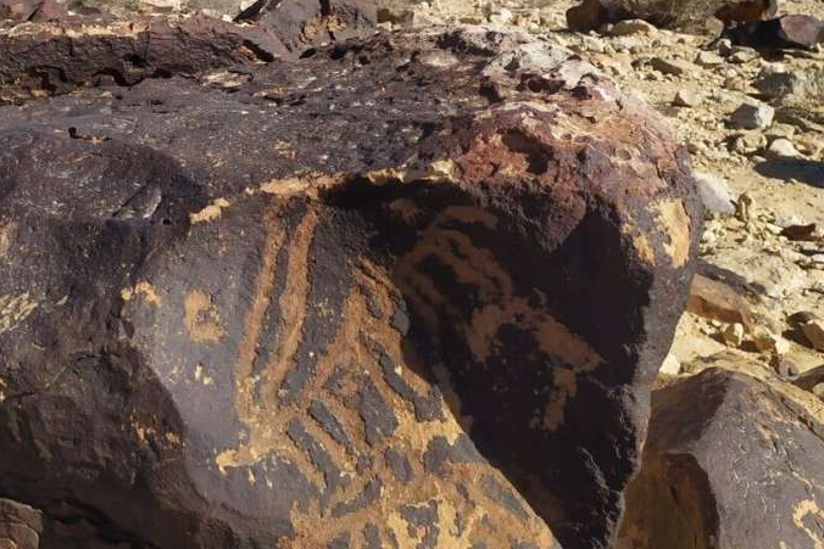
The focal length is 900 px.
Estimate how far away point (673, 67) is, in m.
6.277
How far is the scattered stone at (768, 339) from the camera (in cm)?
342.6
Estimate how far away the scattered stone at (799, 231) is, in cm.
417.2
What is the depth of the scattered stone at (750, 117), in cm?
535.2
